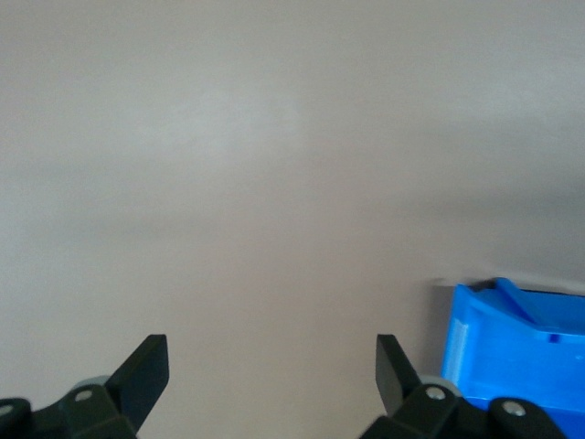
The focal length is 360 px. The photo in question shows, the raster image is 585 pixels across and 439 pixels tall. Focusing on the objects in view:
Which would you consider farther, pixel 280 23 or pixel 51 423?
pixel 280 23

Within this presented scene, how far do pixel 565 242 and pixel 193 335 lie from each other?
634mm

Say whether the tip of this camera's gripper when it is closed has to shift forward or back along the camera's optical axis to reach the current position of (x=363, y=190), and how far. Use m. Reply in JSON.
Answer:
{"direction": "forward", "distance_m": 0.381}

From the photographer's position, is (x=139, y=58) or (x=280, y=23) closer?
(x=280, y=23)

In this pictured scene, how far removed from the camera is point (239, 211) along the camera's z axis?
58.8 centimetres

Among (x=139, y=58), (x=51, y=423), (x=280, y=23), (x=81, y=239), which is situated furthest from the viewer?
(x=81, y=239)

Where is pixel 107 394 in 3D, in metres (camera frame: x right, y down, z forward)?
(-0.056, 0.051, 0.105)

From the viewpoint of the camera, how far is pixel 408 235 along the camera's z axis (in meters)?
0.551

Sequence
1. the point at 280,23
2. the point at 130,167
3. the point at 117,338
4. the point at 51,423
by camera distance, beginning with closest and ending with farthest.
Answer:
the point at 51,423 → the point at 280,23 → the point at 130,167 → the point at 117,338

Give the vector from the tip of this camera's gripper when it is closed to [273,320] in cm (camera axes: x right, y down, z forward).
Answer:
(-2.8, 11.0, 46.4)

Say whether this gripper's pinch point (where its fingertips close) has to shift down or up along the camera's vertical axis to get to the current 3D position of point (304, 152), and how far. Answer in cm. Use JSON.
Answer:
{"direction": "up", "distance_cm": 17.2}

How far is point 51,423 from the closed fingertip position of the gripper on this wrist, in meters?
0.087

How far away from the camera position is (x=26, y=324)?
2.389 feet

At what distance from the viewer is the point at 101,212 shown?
2.075 ft

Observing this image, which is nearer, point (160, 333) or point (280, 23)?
point (280, 23)

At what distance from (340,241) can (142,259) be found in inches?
14.17

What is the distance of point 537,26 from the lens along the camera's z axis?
45.4 cm

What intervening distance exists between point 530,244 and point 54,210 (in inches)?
31.78

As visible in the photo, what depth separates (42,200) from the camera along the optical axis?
0.647 meters

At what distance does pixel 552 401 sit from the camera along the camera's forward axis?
57.3 centimetres

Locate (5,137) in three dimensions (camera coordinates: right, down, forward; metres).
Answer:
(-0.516, -0.153, 0.626)

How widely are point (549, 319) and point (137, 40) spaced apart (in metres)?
0.698

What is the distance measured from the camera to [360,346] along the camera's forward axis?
0.612 m

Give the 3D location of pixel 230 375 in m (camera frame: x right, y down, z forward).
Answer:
(-0.123, 0.290, 0.674)

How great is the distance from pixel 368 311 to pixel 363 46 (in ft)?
1.343

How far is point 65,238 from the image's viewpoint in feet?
2.164

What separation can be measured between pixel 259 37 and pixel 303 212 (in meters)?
0.268
